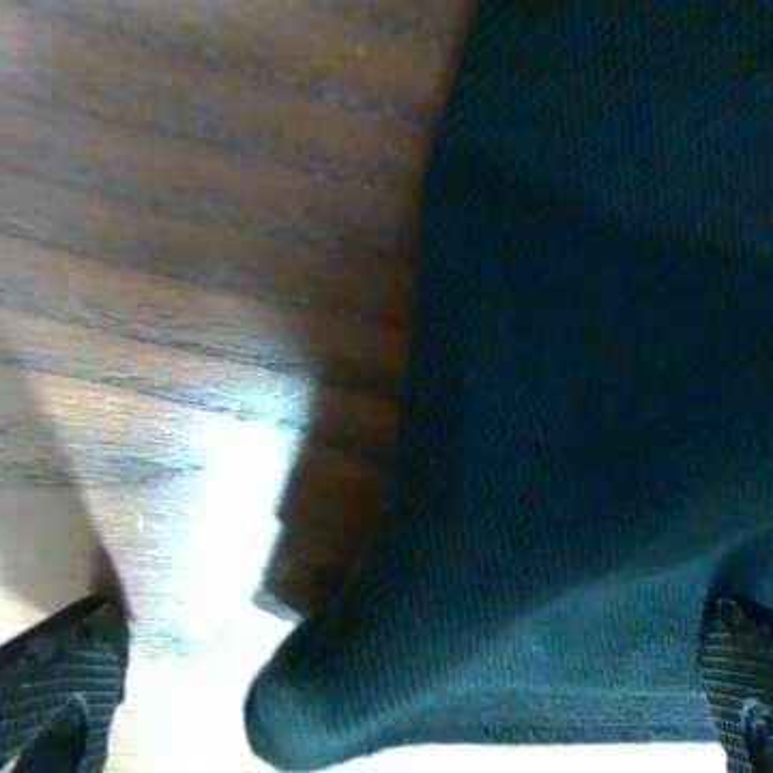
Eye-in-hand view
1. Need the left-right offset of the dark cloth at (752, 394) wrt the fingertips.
1.5 inches right or so.
